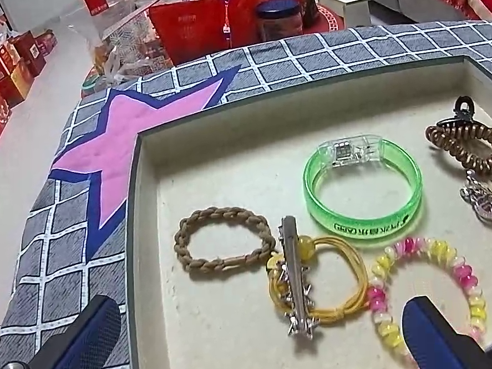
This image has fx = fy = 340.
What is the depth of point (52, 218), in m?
0.252
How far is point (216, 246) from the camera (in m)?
0.207
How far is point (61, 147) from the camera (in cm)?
31.9
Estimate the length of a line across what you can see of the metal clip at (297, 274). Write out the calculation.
Physical size ≈ 6.2 cm
Edge pixels: (292, 216), (304, 335)
Apparent size = √((304 − 292)² + (335 − 216)²) = 120 px
